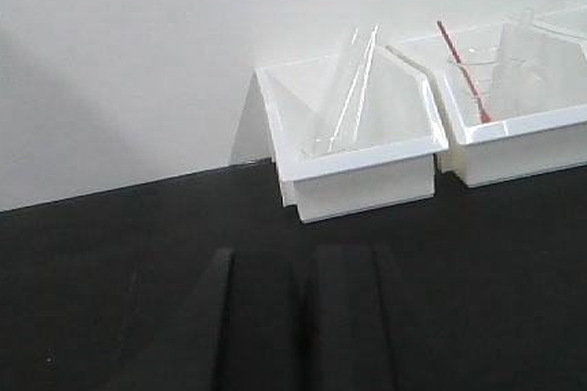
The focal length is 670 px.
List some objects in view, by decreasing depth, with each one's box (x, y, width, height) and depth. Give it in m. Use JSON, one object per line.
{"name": "clear plastic bag", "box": [308, 26, 70, 130], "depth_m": 0.773}
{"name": "white plastic bin", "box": [257, 48, 191, 175], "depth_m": 0.658}

